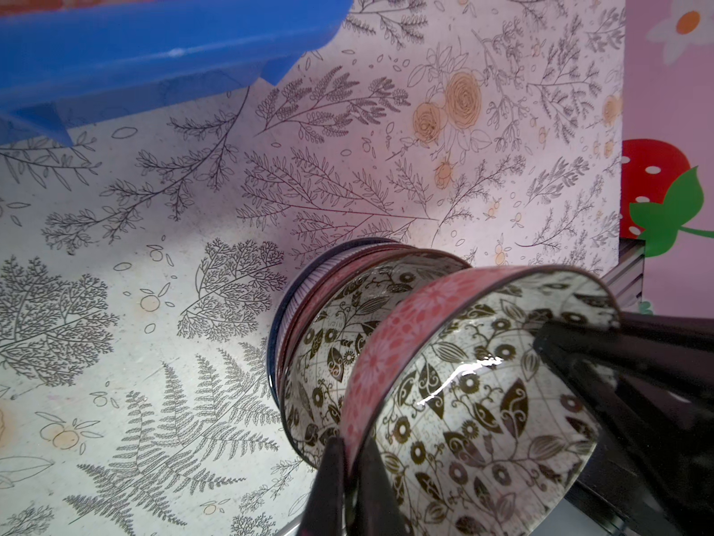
Tell me the distance from the viewpoint to the spot at 510,126.
About 27.8 cm.
Nearer to camera: the spot at 123,265, or the spot at 708,273?
The spot at 123,265.
Is the spot at 550,149 less than 20 cm out from the lens? Write 1 for yes and 0 for no.
0
Which one is closer up, the spot at 258,307 or the spot at 186,174?
The spot at 186,174.
At what distance from the camera does the spot at 487,151 appear?
About 27.0 cm.
Between the spot at 510,126 and the spot at 186,174, how far is it?
About 26.8 cm.
